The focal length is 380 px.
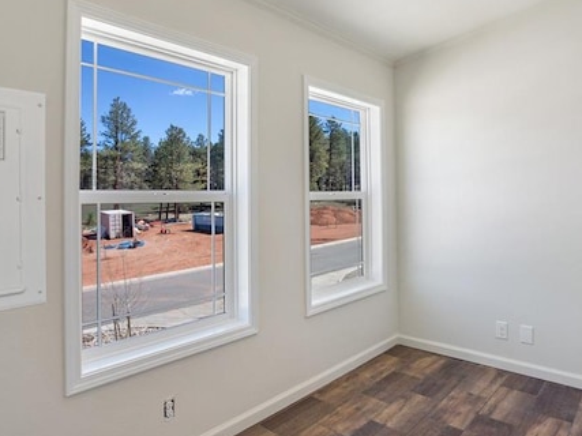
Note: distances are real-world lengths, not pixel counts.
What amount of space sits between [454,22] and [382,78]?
2.41ft

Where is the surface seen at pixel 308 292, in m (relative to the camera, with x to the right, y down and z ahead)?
(0.13, 0.52, 2.63)

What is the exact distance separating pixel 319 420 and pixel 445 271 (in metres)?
1.64

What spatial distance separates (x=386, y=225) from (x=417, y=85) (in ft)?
4.23

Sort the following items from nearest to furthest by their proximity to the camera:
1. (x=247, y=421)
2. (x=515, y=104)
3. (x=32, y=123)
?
1. (x=32, y=123)
2. (x=247, y=421)
3. (x=515, y=104)

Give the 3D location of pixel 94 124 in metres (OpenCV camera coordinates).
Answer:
(-0.92, -0.44, 1.82)

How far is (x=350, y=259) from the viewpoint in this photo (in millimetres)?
3286

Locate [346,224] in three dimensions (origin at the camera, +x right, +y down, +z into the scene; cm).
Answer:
(49, 5, 326)

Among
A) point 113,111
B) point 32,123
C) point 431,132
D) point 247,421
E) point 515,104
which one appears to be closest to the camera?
point 32,123

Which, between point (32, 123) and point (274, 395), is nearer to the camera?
point (32, 123)

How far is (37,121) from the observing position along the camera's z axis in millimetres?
1550

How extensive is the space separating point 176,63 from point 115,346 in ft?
4.95

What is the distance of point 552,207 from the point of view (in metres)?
2.60

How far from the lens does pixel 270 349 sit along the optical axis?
7.91 ft

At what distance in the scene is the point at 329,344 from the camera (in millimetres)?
2810

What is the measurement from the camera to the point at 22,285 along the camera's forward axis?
1522mm

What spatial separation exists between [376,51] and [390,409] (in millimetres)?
2772

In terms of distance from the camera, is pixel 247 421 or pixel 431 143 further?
pixel 431 143

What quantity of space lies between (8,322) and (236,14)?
1910mm

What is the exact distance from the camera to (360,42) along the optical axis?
3.02 metres

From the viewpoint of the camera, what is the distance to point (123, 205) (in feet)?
6.29

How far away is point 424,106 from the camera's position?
329 centimetres

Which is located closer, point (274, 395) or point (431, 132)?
point (274, 395)
